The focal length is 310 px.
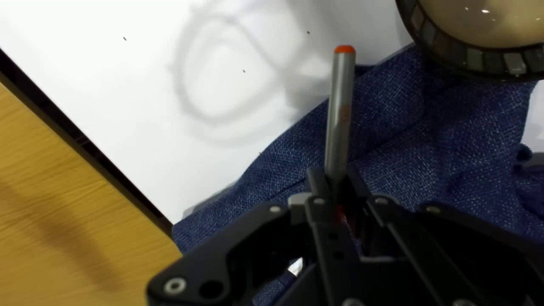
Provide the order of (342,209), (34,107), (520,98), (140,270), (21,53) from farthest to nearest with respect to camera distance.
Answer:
(140,270)
(34,107)
(21,53)
(520,98)
(342,209)

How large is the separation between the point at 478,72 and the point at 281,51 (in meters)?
0.161

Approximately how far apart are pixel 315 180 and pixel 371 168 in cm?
16.4

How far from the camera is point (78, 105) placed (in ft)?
1.088

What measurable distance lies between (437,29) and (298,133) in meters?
0.146

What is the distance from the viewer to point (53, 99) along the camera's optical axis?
0.329 m

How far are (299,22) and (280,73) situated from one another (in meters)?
0.049

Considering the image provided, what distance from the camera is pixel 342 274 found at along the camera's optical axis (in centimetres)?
7.9

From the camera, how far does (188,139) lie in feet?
1.157

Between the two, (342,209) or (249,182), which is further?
(249,182)

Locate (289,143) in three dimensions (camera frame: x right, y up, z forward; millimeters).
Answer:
(16, 11, 325)

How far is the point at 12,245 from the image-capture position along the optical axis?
1.614 ft

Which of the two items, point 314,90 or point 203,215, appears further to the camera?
point 203,215

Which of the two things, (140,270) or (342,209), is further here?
(140,270)

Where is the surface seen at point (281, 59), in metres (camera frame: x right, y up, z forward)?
(0.006, 0.089, 0.290)

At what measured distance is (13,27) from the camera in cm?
28.7

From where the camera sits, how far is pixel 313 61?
0.949ft

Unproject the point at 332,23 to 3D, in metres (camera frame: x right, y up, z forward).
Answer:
(0.049, 0.113, 0.268)

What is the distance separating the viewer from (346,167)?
16.2cm

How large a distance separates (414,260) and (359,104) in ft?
0.678

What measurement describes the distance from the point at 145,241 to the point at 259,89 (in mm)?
293

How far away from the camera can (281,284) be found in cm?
36.3

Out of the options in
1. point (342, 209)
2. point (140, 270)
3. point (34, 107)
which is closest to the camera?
point (342, 209)
